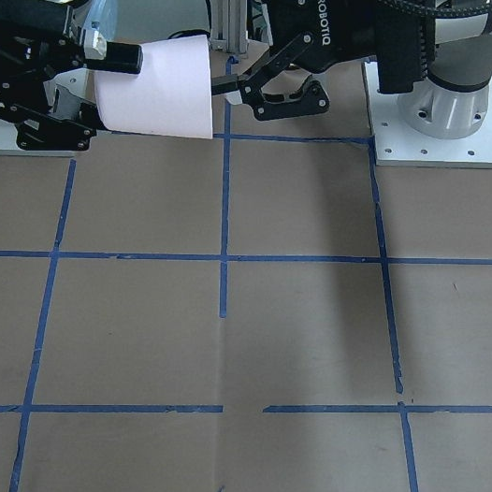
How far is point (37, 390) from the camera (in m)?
0.855
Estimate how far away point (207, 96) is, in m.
0.478
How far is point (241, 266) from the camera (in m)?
0.959
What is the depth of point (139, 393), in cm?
86.1
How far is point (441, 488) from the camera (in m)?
0.814
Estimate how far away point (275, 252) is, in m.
0.985
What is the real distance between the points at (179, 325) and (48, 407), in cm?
20.1
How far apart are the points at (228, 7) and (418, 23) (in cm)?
81.3
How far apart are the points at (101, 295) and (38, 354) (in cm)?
12.0
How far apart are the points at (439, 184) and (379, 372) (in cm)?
35.7
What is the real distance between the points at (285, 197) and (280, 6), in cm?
56.9
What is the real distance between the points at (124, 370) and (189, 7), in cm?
183.0
